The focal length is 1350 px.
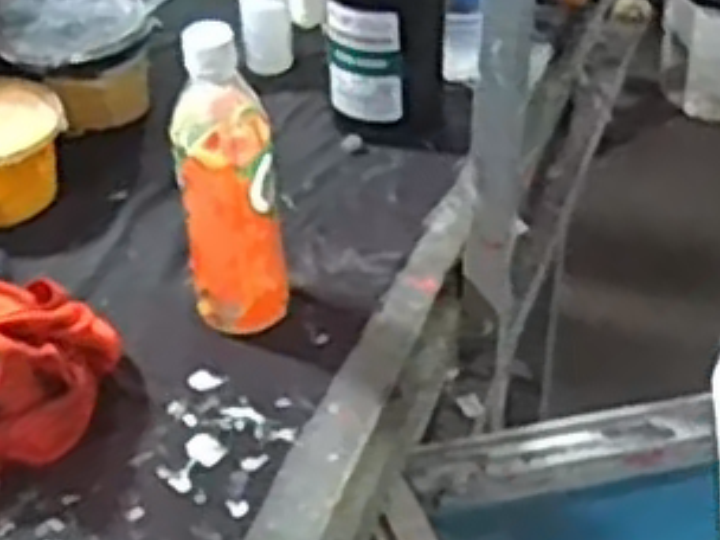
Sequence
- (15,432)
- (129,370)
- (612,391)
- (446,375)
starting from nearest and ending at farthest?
(15,432) < (129,370) < (446,375) < (612,391)

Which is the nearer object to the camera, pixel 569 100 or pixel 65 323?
pixel 65 323

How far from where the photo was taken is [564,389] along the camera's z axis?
2.132 m

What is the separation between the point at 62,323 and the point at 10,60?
0.334 meters

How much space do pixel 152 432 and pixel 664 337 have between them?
142.6 centimetres

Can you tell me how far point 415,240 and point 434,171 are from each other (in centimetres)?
7.4

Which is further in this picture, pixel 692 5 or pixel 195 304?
pixel 692 5

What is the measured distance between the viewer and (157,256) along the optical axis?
3.341 ft

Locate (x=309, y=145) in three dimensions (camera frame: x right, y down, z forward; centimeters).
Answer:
(-4.3, -10.4, 113.7)

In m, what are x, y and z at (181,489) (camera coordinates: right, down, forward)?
(-0.109, 0.133, 0.819)

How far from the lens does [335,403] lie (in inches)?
34.37

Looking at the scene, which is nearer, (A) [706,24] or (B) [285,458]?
(B) [285,458]

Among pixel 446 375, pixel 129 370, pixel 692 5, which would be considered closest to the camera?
pixel 129 370

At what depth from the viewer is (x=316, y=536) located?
2.623 ft

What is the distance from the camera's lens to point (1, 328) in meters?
0.801

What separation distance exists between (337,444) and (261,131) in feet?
0.664

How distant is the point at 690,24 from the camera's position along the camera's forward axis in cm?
278.1

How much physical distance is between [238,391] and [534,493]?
23.5cm

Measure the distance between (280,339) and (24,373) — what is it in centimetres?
19.7

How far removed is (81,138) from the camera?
1.099 m

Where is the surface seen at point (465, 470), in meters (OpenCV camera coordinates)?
(0.075, 0.142, 0.960)

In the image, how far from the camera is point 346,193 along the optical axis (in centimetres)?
107.7

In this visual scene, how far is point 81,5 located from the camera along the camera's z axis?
3.808ft
